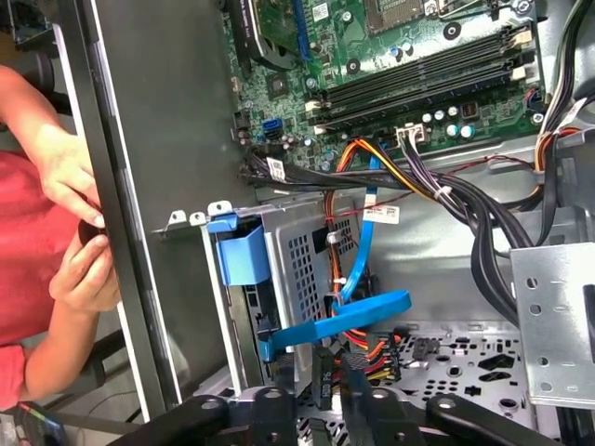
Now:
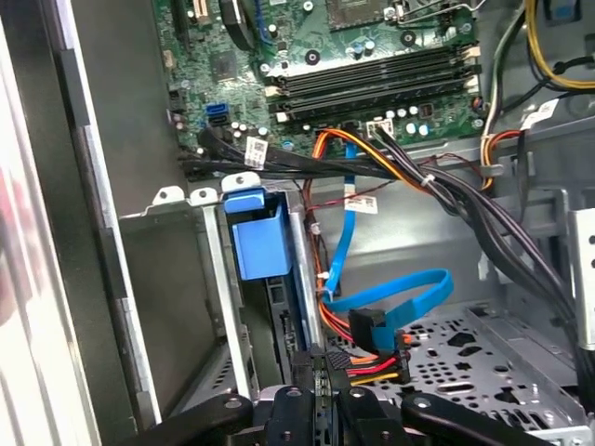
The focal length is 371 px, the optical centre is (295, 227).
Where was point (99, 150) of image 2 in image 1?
[132, 185]
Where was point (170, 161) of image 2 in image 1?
[233, 172]
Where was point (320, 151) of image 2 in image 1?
[344, 162]
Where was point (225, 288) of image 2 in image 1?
[218, 290]
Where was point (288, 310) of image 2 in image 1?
[261, 314]
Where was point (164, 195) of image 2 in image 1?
[174, 216]
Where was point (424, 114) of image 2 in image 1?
[467, 114]
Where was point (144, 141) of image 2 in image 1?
[200, 162]
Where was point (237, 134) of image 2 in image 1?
[285, 146]
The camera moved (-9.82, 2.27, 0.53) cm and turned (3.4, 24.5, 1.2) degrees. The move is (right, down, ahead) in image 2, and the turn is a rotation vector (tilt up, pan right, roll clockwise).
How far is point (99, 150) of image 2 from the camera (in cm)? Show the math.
In image 1: (132, 185)
Lens distortion: small
Without the rotation = (132, 185) rotated by (-3.4, -24.5, -1.2) degrees = (-119, 203)
Parallax in x = -119 - 99 = -218 px
Pixels from centre = -119 - 295 = -414 px
Depth = (focal length * move right - pixels from centre * move ahead) / parallax = (371 * (-9.82) - (-414) * 0.53) / (-218) = (-3643.22 - (-219.42)) / (-218) = -3423.8 / (-218) = 15.7 cm
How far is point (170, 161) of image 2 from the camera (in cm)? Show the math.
In image 1: (233, 172)
Lens distortion: small
Without the rotation = (233, 172) rotated by (-3.4, -24.5, -1.2) degrees = (45, 190)
Parallax in x = 45 - 170 = -125 px
Pixels from centre = 45 - 295 = -250 px
Depth = (focal length * move right - pixels from centre * move ahead) / parallax = (371 * (-9.82) - (-250) * 0.53) / (-125) = (-3643.22 - (-132.5)) / (-125) = -3510.72 / (-125) = 28.1 cm
